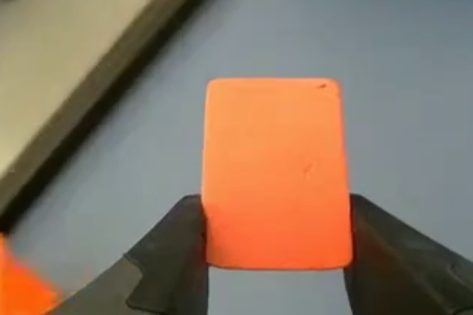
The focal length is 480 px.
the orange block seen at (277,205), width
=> 30 mm
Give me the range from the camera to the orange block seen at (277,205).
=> 99 mm
